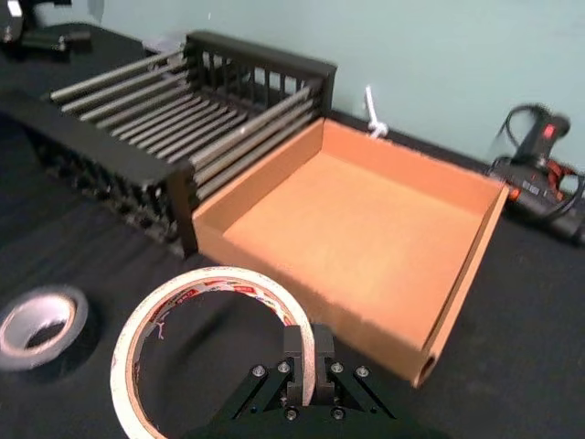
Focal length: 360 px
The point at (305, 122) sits 39.0 centimetres from the camera.
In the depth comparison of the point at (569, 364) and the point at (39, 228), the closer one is the point at (569, 364).
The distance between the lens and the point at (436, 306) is 27.1 centimetres.
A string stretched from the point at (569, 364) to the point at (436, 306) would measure 9.0 centimetres.
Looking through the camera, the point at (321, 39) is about 47.4 centimetres away.
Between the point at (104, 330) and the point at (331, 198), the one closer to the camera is the point at (104, 330).
